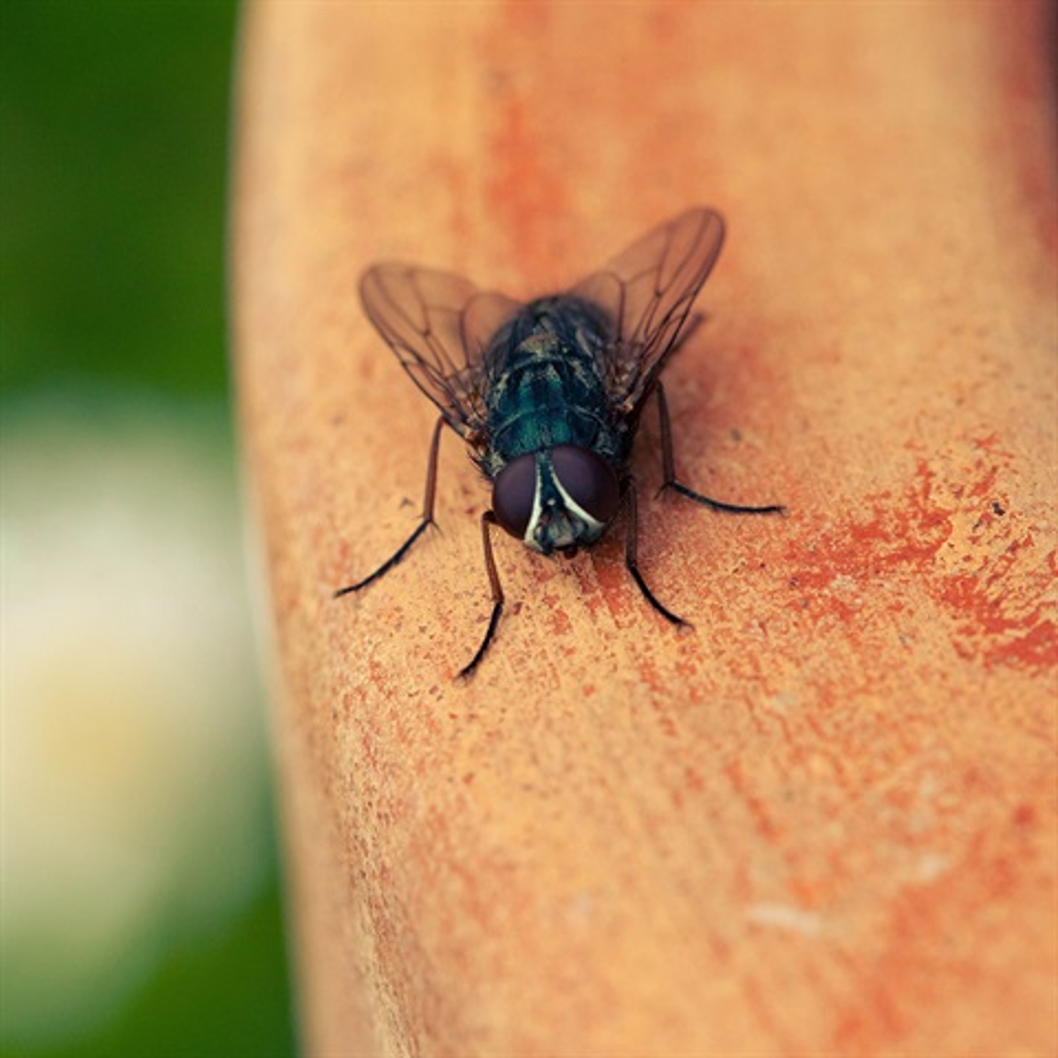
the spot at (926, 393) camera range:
2 inches
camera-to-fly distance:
2 inches
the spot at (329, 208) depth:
2 inches
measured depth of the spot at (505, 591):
2 inches
